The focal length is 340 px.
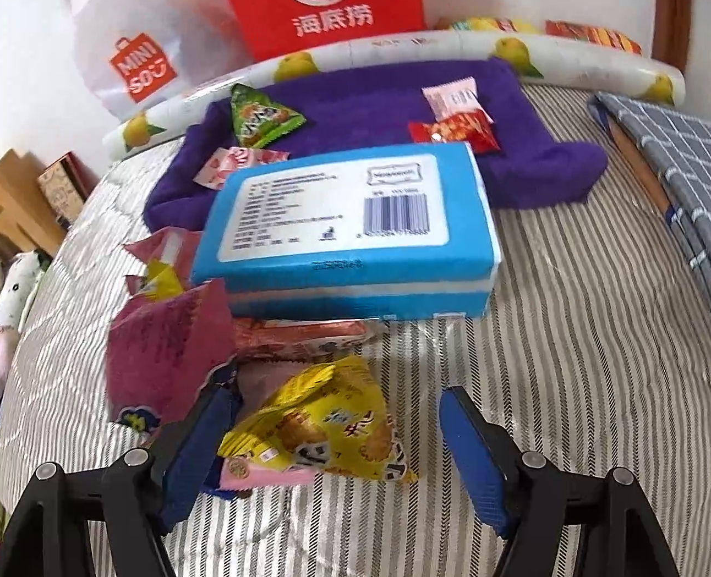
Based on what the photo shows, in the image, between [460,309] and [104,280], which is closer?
[460,309]

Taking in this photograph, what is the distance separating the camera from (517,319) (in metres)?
0.178

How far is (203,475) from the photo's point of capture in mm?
78

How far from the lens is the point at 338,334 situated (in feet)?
0.541

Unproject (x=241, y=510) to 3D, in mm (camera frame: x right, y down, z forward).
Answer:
(-59, 118, 145)

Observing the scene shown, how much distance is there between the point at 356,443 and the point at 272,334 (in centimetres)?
8.4

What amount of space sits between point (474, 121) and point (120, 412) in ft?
0.980

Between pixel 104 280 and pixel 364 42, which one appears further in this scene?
pixel 364 42

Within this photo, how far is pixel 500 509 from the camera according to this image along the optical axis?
61 mm

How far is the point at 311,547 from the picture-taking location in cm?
13.0

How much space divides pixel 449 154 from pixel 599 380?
150 millimetres

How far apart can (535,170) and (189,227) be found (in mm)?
251

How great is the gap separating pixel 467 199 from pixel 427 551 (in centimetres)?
16.9

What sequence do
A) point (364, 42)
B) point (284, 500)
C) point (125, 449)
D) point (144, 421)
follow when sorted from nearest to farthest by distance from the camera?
1. point (144, 421)
2. point (284, 500)
3. point (125, 449)
4. point (364, 42)

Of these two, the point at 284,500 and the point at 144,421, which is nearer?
the point at 144,421

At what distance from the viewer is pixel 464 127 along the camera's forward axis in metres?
0.233

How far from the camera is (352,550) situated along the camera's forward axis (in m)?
0.127

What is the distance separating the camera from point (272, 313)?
0.607 feet

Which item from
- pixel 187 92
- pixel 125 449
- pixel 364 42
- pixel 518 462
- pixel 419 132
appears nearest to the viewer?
pixel 518 462

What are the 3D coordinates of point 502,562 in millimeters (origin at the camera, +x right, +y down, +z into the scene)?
(29, 51, 43)

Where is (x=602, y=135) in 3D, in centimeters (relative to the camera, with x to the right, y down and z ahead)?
(26.0, -16.1, 25.8)

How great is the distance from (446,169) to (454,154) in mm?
15

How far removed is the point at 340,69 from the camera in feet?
1.060
